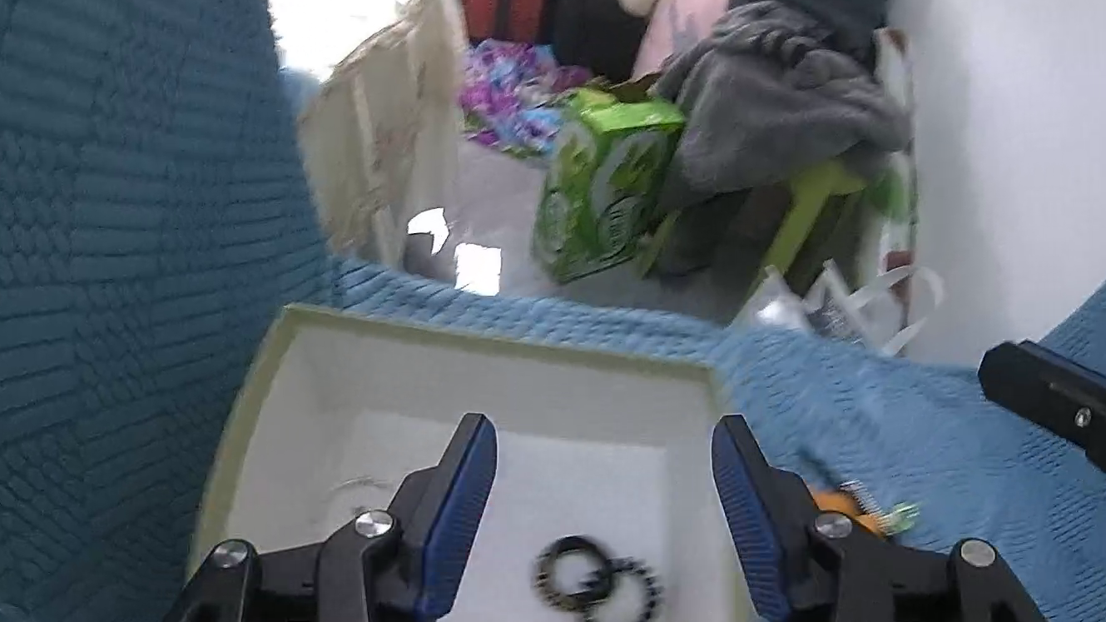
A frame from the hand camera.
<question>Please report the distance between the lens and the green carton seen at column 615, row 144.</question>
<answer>79.1 cm</answer>
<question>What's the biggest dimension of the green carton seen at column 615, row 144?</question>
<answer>38.4 cm</answer>
